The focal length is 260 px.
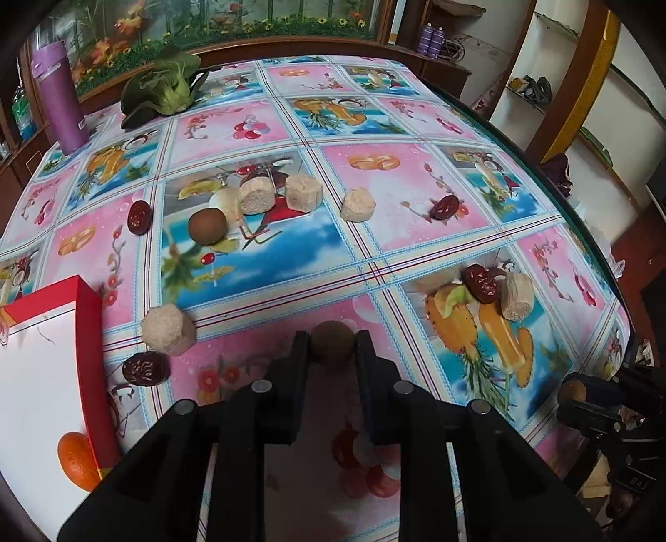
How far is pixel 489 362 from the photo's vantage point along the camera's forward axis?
132mm

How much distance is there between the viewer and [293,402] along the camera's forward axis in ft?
0.236

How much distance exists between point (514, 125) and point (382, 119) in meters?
1.270

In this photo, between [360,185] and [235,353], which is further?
[360,185]

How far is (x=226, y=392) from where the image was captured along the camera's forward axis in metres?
0.110

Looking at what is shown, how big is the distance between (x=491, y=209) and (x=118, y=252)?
1.076ft

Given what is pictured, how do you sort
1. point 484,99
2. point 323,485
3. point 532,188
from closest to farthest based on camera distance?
point 323,485, point 532,188, point 484,99

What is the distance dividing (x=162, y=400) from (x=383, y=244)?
16.5 cm

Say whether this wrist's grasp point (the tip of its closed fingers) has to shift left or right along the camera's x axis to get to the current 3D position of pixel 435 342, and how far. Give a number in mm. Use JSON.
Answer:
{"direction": "right", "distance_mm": 61}

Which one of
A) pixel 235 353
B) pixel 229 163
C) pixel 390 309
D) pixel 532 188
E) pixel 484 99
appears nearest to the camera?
pixel 235 353

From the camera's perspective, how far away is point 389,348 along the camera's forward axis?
132 mm

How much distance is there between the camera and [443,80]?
1060 mm

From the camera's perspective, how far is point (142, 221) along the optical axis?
145mm

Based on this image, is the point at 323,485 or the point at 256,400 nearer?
the point at 256,400

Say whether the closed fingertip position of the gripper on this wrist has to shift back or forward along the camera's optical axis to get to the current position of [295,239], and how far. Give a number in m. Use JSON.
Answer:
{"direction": "forward", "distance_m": 0.032}

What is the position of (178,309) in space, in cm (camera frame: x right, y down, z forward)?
(-7.7, 1.8, 11.2)

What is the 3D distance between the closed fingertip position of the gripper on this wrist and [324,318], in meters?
0.013

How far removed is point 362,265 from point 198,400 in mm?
123

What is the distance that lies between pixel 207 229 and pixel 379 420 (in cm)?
13.6

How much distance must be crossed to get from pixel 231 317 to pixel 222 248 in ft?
0.158

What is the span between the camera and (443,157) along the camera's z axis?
9.74 inches

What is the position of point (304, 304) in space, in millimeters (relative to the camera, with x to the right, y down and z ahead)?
(-14, 16, 141)

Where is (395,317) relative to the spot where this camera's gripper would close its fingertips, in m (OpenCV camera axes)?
(0.038, -0.010, 0.012)

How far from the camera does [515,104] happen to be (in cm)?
80.5

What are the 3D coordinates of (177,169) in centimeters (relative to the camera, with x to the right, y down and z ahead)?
(-13.9, -9.6, 18.9)

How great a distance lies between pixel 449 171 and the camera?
0.768 ft

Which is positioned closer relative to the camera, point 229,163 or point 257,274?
point 257,274
